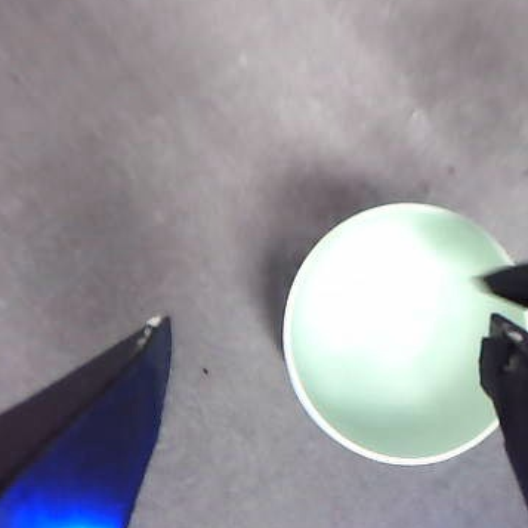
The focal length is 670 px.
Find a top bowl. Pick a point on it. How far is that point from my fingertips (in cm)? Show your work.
Where the fingertips would meet: pixel (328, 339), depth ≈ 13.3 cm
Top bowl: pixel (392, 337), depth ≈ 44.0 cm
Ahead = object depth - fingertip depth = 44.0 - 13.3 = 30.7 cm
Right of the fingertips ≈ 4.2 cm
Down from the fingertips ≈ 6.1 cm
Distance = √(ahead² + right² + down²) = √(30.7² + 4.2² + 6.1²) = 31.6 cm
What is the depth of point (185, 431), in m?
0.090
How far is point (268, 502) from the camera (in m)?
0.414
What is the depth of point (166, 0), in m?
0.501
